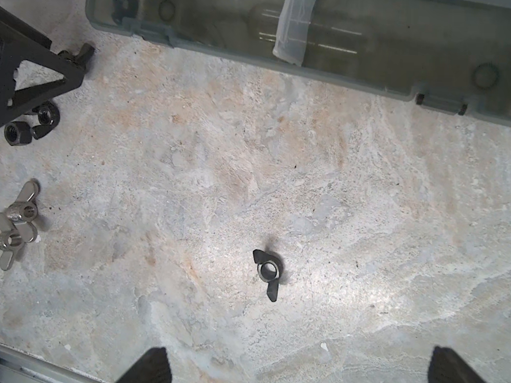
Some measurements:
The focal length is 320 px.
Tell me the gap between the fingertips and the small round black nut at <19, 136>. Give it in mm. Roughly is fine. Use a full sentence.
Answer:
Measured from the fingertips, the small round black nut at <19, 136> is 351 millimeters away.
The grey organizer box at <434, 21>: how far above or below the gripper axis, as the wrist camera sees it? Give it in mm. Roughly is fine. Use a full sentence.
Answer:
In the wrist camera image, the vertical offset of the grey organizer box from the gripper's pointing line is 80 millimeters up.
The gripper needs to line up with the grey organizer box; what side-to-side move does that take? Give it in mm. Roughly is fine. Use a full sentence.
Answer:
For the fingers to line up with the grey organizer box, the hand should shift 92 millimeters right.
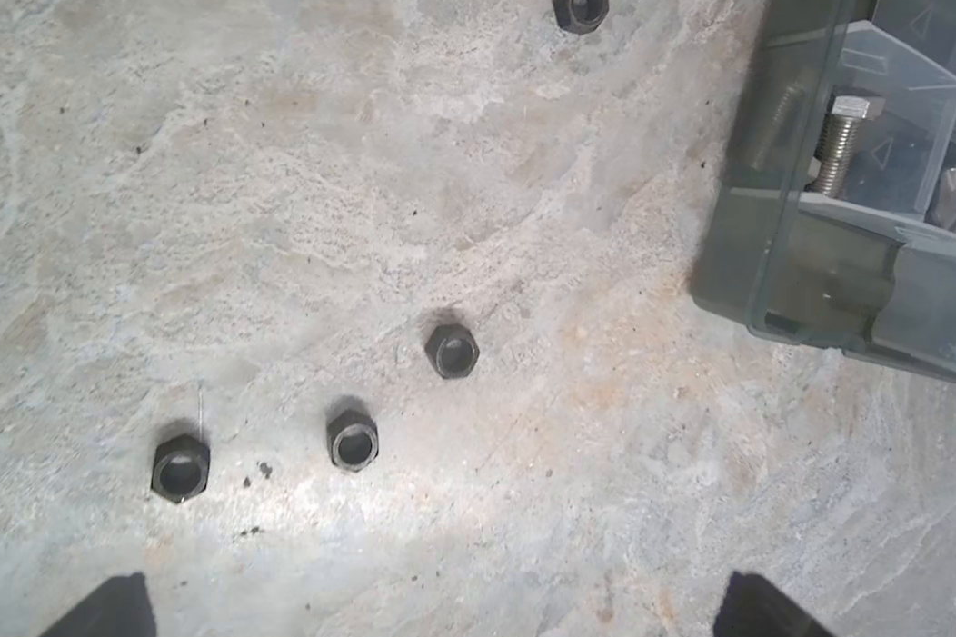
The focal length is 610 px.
Tell me the gap between the fingertips and the black six-sided nut at <450, 348>. Give it in mm. Roughly is fine. Use a full sentence.
Answer:
Measured from the fingertips, the black six-sided nut at <450, 348> is 183 millimeters away.
The gripper needs to line up with the black hex nut at <184, 454>; what side-to-side move does that take? Give it in mm. Roughly is fine. Use a full sentence.
Answer:
For the fingers to line up with the black hex nut at <184, 454>, the hand should shift 95 millimeters left.
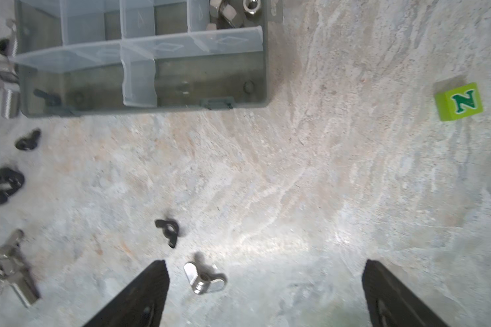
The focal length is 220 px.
Tell me the gap between the fingertips and the green block. Give it in mm. Roughly is fine. Use a full sentence.
Answer:
Measured from the fingertips, the green block is 248 millimeters away.
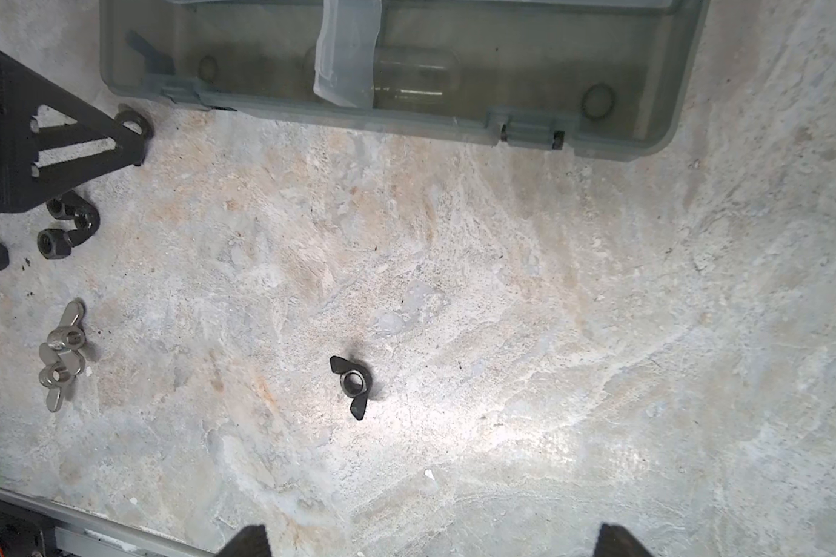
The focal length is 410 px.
Tell me the gap between the fingertips and the grey organizer box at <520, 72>. Give it in mm. Roughly is fine. Use a full sentence.
Answer:
Measured from the fingertips, the grey organizer box is 208 millimeters away.
